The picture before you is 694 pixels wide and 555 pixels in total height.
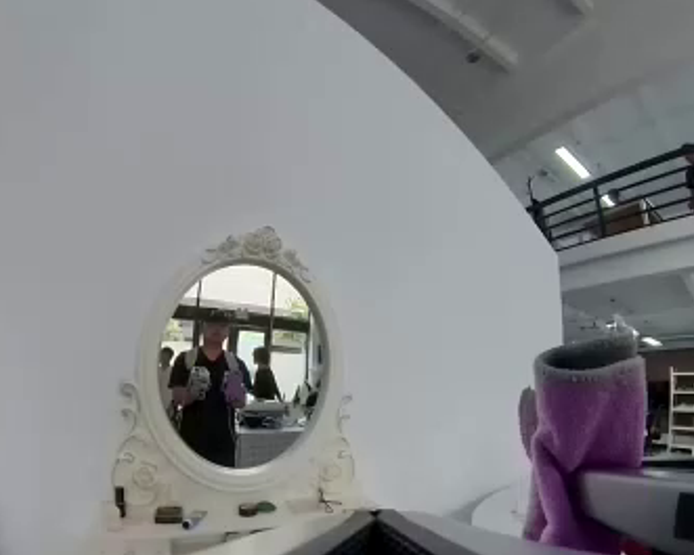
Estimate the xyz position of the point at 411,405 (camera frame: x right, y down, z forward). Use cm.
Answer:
(20.9, 40.8, 94.5)

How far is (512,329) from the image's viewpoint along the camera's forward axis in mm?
1310

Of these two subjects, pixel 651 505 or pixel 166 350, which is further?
pixel 166 350

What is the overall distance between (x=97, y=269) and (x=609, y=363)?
35.08 inches

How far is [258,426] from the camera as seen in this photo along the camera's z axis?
0.745m

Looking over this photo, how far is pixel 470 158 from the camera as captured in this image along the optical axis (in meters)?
1.465

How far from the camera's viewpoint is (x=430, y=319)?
107.1 cm

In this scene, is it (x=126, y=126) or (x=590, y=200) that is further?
(x=590, y=200)

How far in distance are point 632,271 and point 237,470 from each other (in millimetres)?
3887

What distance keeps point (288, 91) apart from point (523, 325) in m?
1.358

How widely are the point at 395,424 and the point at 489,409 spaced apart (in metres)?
0.494

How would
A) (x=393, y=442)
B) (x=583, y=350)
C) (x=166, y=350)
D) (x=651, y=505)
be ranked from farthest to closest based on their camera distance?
(x=393, y=442), (x=166, y=350), (x=583, y=350), (x=651, y=505)

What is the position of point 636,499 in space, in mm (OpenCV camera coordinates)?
(126, 88, 81)

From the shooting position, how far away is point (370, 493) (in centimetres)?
79.5

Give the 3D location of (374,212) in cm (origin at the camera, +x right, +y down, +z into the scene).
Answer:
(8.8, -21.7, 107.2)

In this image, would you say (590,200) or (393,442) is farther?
(590,200)

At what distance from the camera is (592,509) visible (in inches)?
3.82

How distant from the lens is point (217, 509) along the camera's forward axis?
1.987 feet

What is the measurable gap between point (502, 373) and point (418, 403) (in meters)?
0.498

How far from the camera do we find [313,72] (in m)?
1.118

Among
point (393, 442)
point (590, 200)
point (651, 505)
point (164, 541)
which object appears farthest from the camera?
point (590, 200)

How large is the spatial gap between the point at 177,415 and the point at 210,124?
789mm

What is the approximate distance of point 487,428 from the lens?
1.099m
